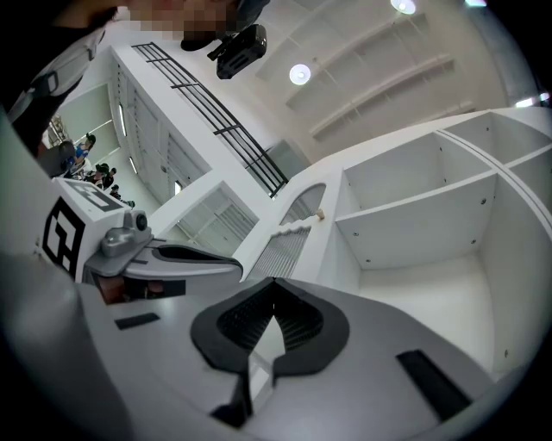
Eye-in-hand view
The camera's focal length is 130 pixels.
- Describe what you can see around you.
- I'm looking upward in a large, bright indoor space, with grey and black gripper parts in the foreground. Empty white shelving stands on the right, and a dark railing runs along an upper level under a pale ceiling with lights. Part of a person is at the top left, and more people appear to be in the background on the left.
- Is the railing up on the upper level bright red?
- No, it's black.
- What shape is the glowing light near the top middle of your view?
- It looks round.
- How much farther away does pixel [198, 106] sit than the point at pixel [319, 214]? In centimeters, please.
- 151.5 cm
